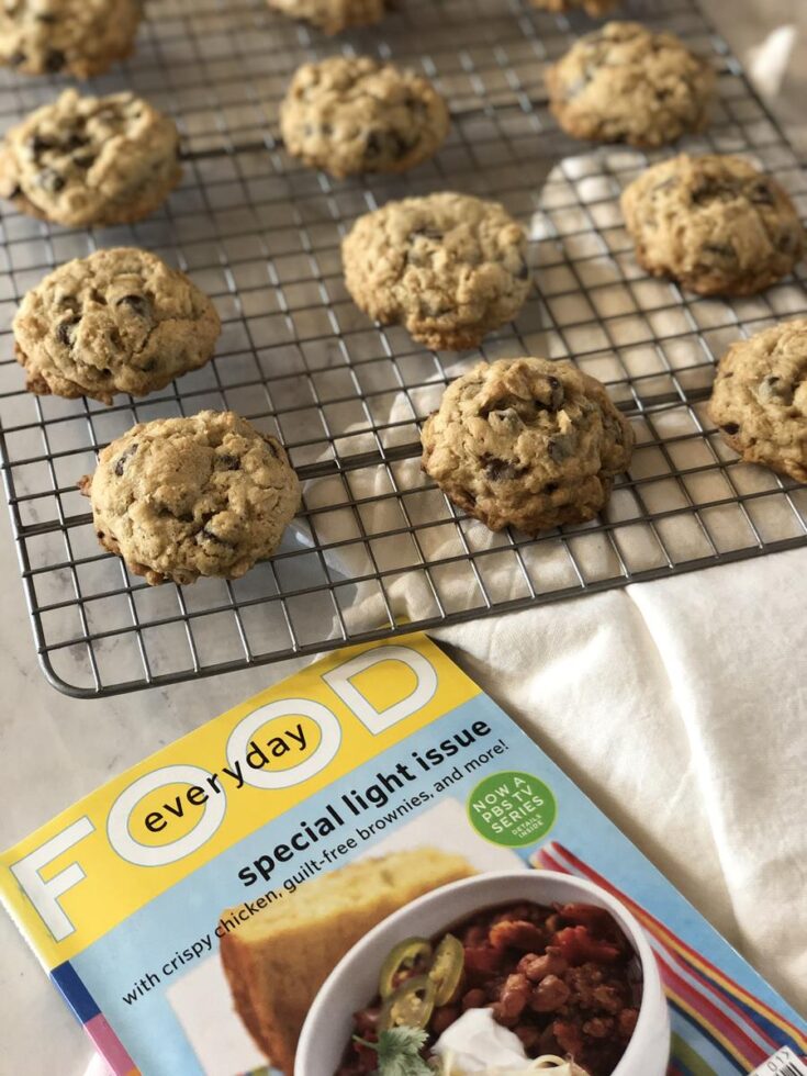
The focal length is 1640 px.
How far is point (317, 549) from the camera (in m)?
0.481
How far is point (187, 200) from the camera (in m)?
0.591
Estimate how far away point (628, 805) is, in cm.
44.8
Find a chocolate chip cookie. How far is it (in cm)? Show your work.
Position in the image: (191, 496)
Edges: (92, 507), (299, 488)
Apparent span = √((299 − 92)² + (507 − 488)²) = 208 px
Actual span ≈ 5.9 cm
Depth = focal length × actual span ÷ apparent span = 1640 × 5.9 ÷ 208 = 46.5 cm
